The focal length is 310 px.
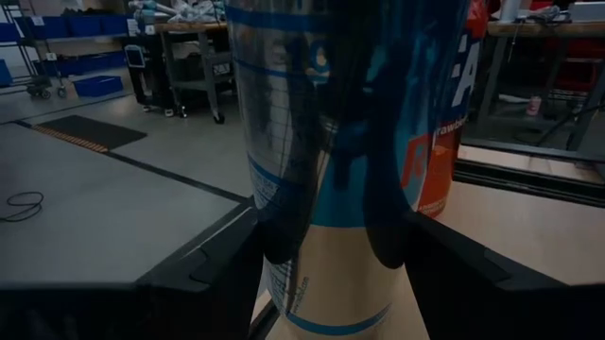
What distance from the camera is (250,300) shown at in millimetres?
87

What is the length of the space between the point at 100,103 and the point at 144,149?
200.4 cm

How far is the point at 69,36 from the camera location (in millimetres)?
4164

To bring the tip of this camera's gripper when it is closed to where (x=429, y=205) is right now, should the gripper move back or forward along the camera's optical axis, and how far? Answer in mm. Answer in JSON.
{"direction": "forward", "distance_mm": 59}

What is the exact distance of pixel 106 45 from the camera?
4545mm

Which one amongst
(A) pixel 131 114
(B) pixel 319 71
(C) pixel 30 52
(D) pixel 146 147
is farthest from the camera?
(C) pixel 30 52

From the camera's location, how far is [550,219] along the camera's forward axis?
0.408 m

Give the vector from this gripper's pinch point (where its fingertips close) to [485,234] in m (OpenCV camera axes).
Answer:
(0.220, 0.060, 0.277)

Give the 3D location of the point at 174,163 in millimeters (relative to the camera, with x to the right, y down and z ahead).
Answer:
(-1069, -73, 2506)

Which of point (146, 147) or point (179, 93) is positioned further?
point (179, 93)

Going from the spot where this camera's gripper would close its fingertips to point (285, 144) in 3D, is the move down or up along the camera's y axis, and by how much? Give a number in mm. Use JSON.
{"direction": "up", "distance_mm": 26}

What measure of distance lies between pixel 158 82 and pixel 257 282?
12.642ft

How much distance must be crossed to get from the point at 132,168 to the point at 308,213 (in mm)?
2722

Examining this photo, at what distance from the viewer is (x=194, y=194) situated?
6.872ft

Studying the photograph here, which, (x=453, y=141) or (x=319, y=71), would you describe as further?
(x=453, y=141)

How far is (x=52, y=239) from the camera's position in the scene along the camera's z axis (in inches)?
66.55

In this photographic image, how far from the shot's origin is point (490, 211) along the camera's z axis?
42.9 cm

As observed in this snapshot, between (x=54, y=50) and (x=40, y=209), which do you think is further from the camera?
(x=54, y=50)

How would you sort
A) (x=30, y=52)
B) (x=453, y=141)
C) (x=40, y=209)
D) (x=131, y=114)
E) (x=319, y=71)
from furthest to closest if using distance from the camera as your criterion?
(x=30, y=52)
(x=131, y=114)
(x=40, y=209)
(x=453, y=141)
(x=319, y=71)

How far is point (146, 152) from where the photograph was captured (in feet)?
8.859

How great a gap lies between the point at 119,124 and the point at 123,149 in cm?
79.3

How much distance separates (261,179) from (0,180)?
316.5cm

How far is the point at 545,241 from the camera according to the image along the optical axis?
0.371 metres

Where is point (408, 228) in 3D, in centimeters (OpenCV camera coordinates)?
(3.1, 1.6, 9.1)

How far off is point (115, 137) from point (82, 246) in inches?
67.59

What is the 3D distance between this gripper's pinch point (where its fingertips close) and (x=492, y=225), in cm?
38.1

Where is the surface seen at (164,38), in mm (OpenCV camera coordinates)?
(-1449, -1387, 3128)
